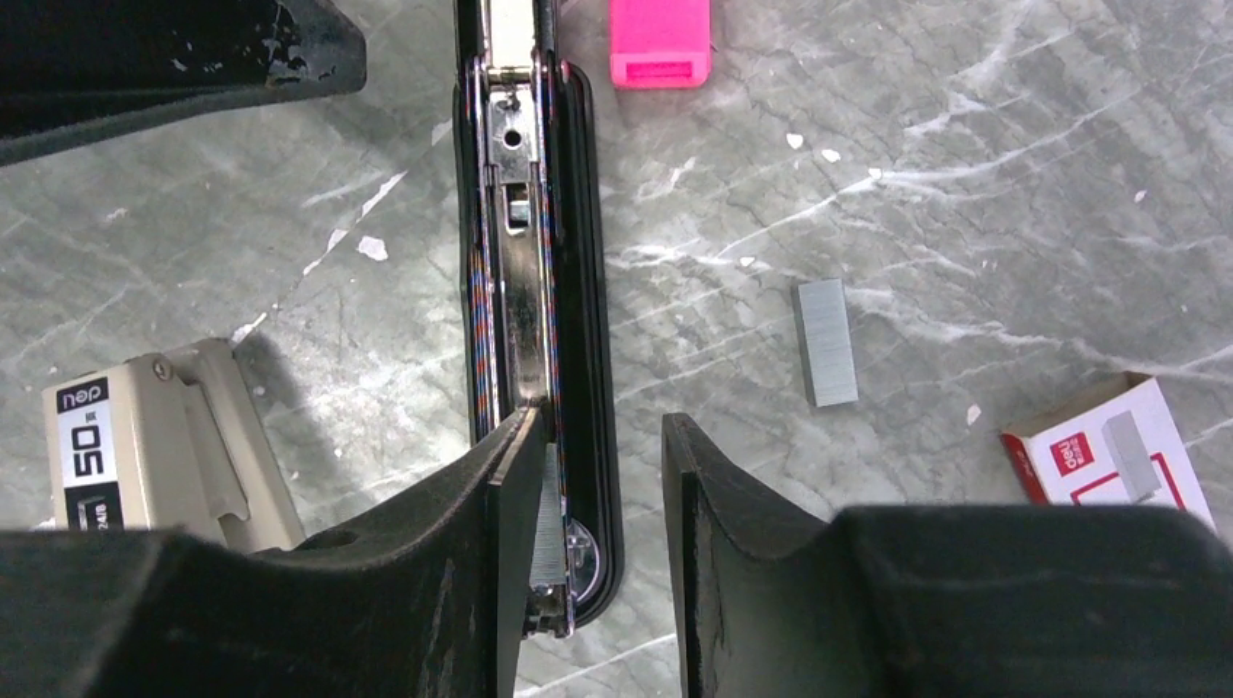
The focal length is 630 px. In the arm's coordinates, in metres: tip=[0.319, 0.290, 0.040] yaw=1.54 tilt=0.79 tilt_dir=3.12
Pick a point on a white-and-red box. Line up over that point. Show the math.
White-and-red box: pixel (1098, 454)
Where the gripper would land: (609, 405)
Gap right in the image ≈ 0.133 m
Gap up in the image ≈ -0.013 m
Image right, in the arm's axes = (cos(yaw), sin(yaw)) = (cos(1.54), sin(1.54)) = (0.031, 1.000)
Image up, in the arm's axes = (-sin(yaw), cos(yaw)) = (-1.000, 0.031)
Move = gap right * image right + gap up * image up = 0.133 * (0.031, 1.000) + (-0.013) * (-1.000, 0.031) = (0.017, 0.133) m
Target = tip + move = (0.319, 0.290) + (0.017, 0.133) = (0.336, 0.423) m
Distance to move = sqrt(0.017^2 + 0.133^2) = 0.134 m
Lined up to begin with (within 0.02 m)? 0.134 >= 0.02, so no
